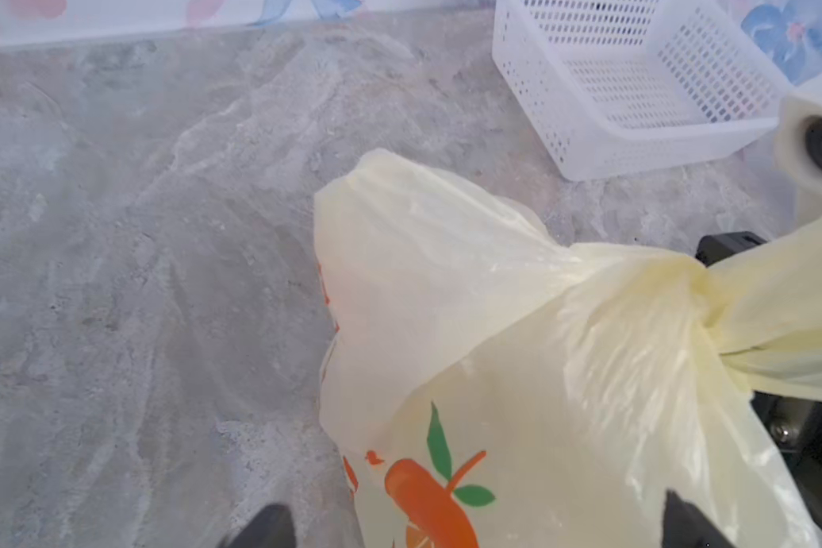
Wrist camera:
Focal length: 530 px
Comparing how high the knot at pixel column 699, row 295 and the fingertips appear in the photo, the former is higher.
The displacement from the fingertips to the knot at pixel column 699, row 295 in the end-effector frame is 5.9cm to the right, 0.6cm up and 5.8cm forward.
